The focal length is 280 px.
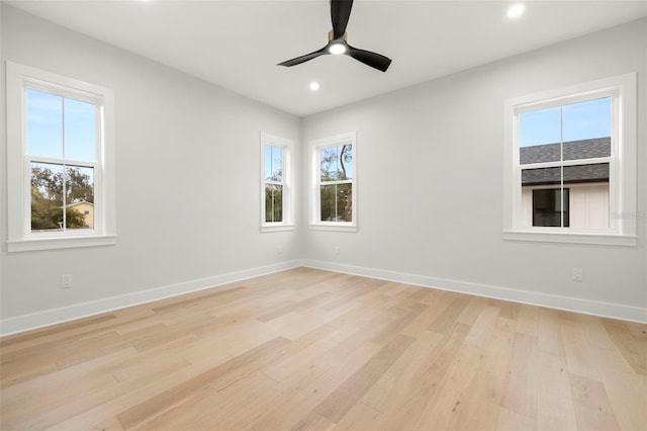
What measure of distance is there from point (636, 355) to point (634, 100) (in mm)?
2339

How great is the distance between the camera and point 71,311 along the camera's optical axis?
2779 mm

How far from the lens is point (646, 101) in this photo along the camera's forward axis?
2674mm

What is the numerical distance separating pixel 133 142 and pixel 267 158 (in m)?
2.12

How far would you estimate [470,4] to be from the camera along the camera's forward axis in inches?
98.0

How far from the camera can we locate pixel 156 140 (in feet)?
11.2

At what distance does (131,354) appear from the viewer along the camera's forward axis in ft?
6.93

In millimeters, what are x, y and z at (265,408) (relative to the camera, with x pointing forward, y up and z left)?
(1536, -1052, 318)

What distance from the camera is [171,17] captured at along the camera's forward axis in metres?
2.66

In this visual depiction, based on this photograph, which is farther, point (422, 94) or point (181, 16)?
point (422, 94)

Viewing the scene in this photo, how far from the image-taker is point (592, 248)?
2.91 metres

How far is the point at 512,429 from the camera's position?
4.54 ft

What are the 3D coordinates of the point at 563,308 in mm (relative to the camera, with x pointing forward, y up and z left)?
(3023, -995, -2582)

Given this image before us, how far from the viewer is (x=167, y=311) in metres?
3.02

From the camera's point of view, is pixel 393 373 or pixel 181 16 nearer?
pixel 393 373

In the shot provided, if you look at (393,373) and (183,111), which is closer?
(393,373)

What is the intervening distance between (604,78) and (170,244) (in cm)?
514

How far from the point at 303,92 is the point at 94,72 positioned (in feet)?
8.30

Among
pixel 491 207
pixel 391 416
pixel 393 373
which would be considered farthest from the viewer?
pixel 491 207

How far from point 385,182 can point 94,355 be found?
3.85 metres

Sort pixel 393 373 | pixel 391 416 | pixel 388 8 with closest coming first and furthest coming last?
pixel 391 416 → pixel 393 373 → pixel 388 8

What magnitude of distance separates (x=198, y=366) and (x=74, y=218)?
7.31ft

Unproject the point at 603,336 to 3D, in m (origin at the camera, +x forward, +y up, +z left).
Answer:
(2.40, -1.03, -2.38)
